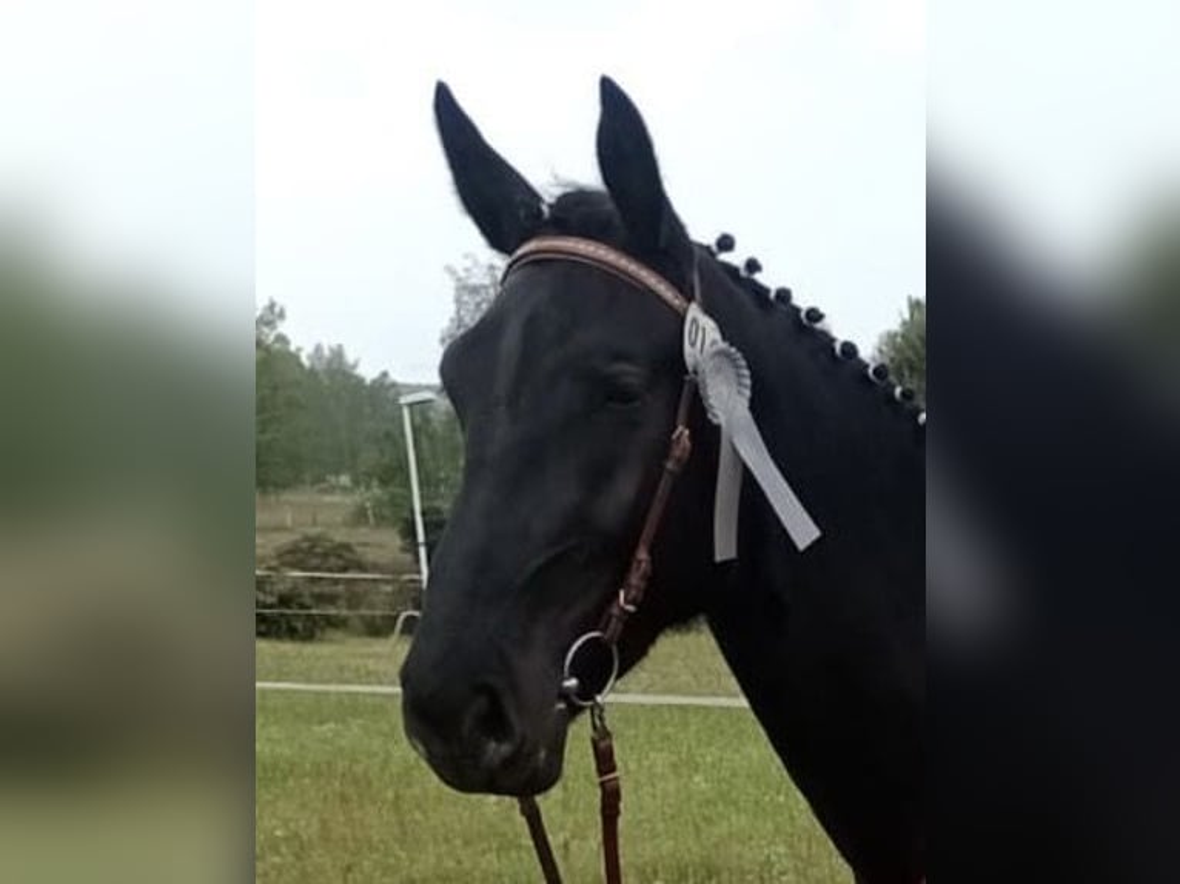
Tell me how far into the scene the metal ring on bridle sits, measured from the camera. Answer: roughly 2.06 metres
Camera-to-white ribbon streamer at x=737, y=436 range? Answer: roughly 2.08 metres
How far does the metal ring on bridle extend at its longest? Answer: roughly 0.07 metres
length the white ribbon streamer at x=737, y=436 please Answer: roughly 0.26 metres
